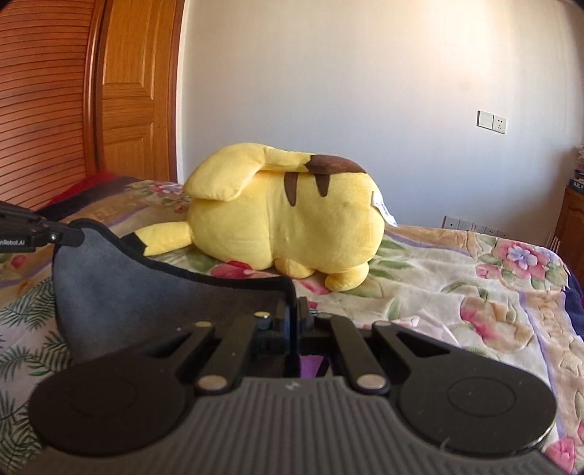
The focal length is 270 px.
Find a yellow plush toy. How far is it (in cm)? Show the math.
Pixel: (301, 213)
Endpoints: (253, 268), (276, 149)
Size in pixels = √((276 − 253)² + (268 − 149)²) = 121 px
Real size ≈ 22.0 cm
Depth = focal length × real size / size in pixels = 270 × 22.0 / 121 = 49.1 cm
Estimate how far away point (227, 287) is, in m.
0.19
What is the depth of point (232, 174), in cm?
45.2
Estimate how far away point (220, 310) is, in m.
0.17
